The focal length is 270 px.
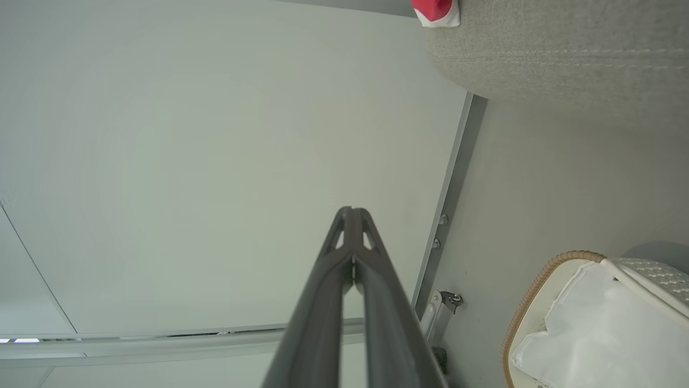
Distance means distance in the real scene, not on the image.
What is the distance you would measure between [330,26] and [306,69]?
3.98 inches

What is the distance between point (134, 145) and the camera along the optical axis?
0.592 m

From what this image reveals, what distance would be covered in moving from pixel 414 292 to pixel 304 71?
2.664 ft

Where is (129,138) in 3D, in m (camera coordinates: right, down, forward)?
(-0.481, -0.124, 0.584)

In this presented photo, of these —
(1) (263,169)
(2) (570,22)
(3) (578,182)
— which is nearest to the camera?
(2) (570,22)

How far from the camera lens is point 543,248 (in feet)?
1.725

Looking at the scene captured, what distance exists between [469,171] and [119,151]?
0.899 meters

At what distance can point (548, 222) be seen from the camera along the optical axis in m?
0.517

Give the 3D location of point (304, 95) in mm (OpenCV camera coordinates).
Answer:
(-88, -224, 604)

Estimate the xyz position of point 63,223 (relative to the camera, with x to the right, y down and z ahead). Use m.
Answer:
(-0.716, 0.078, 0.647)

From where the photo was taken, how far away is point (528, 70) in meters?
0.199

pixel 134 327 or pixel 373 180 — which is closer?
pixel 373 180

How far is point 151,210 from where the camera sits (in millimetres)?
668

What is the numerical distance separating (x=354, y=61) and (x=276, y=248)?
0.543 m

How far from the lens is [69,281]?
0.727m

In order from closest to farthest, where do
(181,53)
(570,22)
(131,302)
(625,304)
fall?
(570,22)
(625,304)
(181,53)
(131,302)

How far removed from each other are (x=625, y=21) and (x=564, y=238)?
1.589 feet

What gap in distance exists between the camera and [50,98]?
1.713 feet

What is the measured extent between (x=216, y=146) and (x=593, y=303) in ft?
2.499

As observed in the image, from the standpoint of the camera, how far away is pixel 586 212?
0.441 metres

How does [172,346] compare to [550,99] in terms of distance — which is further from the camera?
[172,346]

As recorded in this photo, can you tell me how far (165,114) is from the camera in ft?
1.888

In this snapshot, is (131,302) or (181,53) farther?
(131,302)
